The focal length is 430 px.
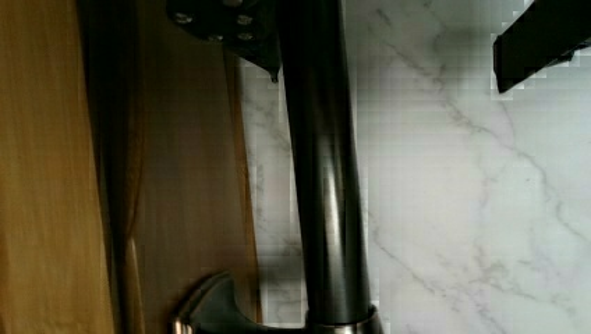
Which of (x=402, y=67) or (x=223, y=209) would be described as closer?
(x=223, y=209)

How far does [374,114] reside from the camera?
0.216m

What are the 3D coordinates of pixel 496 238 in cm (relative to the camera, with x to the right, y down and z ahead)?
(9.5, 3.7, 21.0)

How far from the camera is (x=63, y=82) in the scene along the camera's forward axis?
102mm

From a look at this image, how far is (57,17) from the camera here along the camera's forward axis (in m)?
0.101

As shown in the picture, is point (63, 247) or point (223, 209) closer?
point (63, 247)

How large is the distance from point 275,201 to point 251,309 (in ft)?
0.182

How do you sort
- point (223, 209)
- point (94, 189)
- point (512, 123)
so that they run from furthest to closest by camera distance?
1. point (512, 123)
2. point (223, 209)
3. point (94, 189)

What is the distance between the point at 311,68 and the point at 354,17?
0.091 meters

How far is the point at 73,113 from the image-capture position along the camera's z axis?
0.336ft

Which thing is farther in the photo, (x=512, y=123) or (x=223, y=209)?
(x=512, y=123)

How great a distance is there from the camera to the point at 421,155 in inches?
8.41

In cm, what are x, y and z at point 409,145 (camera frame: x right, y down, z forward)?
(5.3, -0.9, 21.4)

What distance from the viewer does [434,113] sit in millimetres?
211

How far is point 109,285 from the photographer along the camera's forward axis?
0.104 meters

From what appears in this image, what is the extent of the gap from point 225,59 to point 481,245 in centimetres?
15.4

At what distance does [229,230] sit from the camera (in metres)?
0.189

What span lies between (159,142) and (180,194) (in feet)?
0.068

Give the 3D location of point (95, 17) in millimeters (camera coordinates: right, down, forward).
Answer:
(-51, -36, 107)

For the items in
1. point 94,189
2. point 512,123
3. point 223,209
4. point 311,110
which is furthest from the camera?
point 512,123

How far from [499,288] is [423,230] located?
46 mm

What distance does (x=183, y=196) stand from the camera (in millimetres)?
147

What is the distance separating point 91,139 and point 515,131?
183 millimetres
